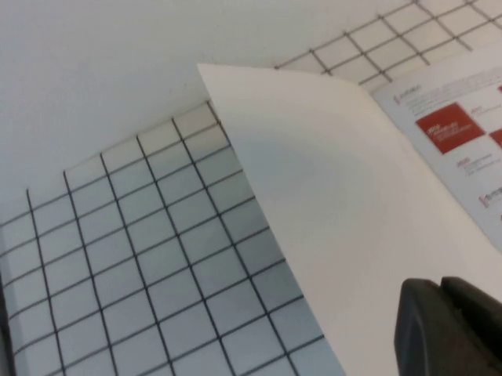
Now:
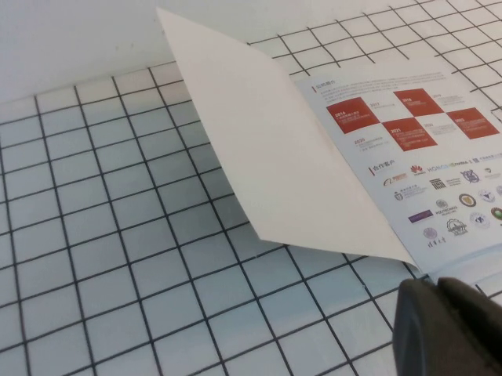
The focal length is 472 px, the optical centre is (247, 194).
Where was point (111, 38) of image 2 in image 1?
[165, 81]
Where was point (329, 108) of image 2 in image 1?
[418, 122]
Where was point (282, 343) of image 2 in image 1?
out of view
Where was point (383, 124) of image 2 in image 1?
[491, 135]
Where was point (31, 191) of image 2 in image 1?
[112, 264]
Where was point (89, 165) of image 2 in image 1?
[163, 227]
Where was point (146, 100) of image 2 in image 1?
[210, 140]
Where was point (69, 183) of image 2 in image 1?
[146, 249]
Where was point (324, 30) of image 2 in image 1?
[399, 15]
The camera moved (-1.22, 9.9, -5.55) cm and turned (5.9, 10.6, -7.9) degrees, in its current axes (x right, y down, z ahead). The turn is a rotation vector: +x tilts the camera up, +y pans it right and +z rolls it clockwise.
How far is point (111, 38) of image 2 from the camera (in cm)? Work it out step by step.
In image 1: (165, 81)
Lens distortion: small
With the camera's turn undone = (165, 81) rotated by (-5.9, -10.6, 7.9) degrees = (88, 111)
Disparity in y = 111 − 38 = 73 px
Pixels from centre = 111 − 194 = -83 px
Depth = (focal length × move down − pixels from centre × move ahead) ÷ disparity = (472 × 9.9 − (-83) × (-5.55)) ÷ 73 = (4672.8 − 460.65) ÷ 73 = 4212.15 ÷ 73 = 57.7 cm
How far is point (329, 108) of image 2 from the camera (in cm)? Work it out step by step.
In image 1: (418, 122)
Lens distortion: small
With the camera's turn undone = (418, 122) rotated by (-5.9, -10.6, 7.9) degrees = (328, 190)
Disparity in y = 190 − 108 = 82 px
Pixels from centre = 190 − 194 = -4 px
Depth = (focal length × move down − pixels from centre × move ahead) ÷ disparity = (472 × 9.9 − (-4) × (-5.55)) ÷ 82 = (4672.8 − 22.2) ÷ 82 = 4650.6 ÷ 82 = 56.7 cm
